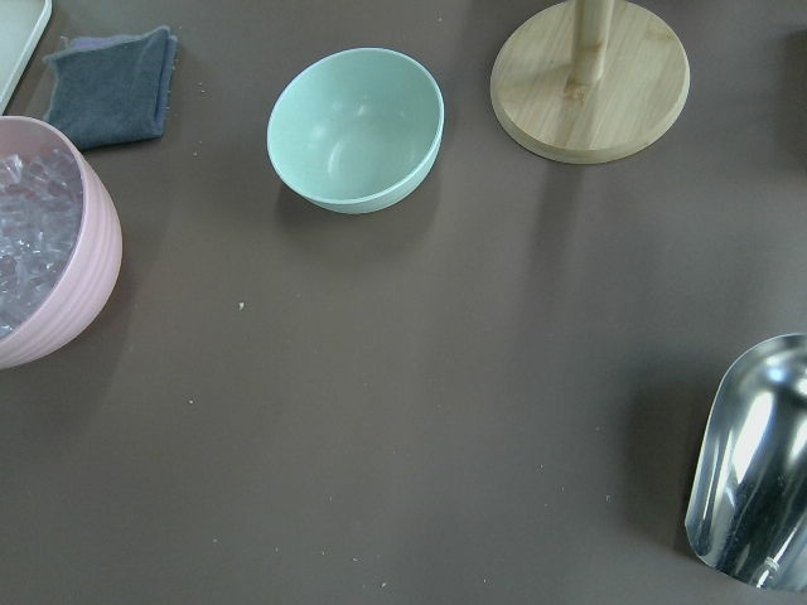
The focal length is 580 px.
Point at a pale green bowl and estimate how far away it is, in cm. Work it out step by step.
Position in the image: (354, 132)
Endpoints: (267, 130), (441, 130)
Apparent size = 441 - 267 = 174 px
Physical size ≈ 13.1 cm
Depth = focal length * physical size / apparent size = 580 * 13.1 / 174 = 43.7 cm
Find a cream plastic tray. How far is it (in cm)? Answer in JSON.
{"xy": [23, 18], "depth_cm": 62.4}
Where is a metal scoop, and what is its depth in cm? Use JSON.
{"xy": [747, 513], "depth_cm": 33.4}
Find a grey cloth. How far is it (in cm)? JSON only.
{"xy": [114, 81], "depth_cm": 55.5}
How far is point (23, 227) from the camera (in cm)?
45.2
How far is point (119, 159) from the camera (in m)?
0.54
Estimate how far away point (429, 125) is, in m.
0.44
